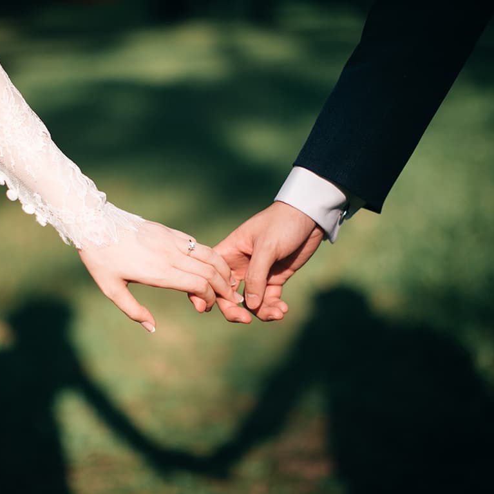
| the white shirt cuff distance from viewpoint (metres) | 0.93 |
